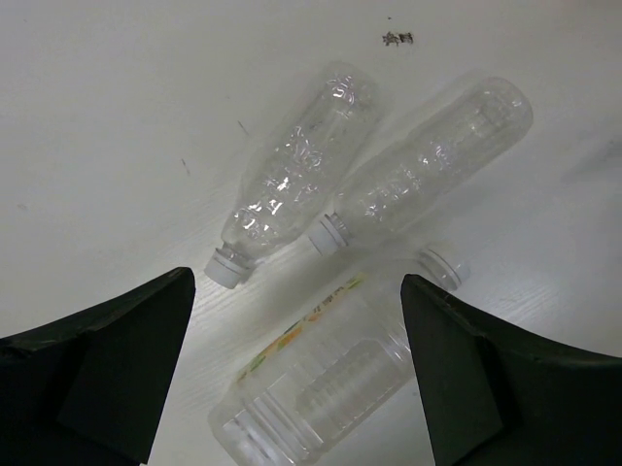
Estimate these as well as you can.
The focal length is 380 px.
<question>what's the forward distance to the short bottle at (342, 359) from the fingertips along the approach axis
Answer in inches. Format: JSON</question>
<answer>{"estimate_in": 0.9}</answer>
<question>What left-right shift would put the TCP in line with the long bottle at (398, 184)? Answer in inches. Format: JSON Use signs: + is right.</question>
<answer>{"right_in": 3.4}</answer>
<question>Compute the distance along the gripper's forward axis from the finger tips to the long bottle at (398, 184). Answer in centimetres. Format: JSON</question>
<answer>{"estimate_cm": 18.4}</answer>
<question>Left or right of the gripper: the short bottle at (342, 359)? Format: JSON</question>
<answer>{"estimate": "right"}</answer>
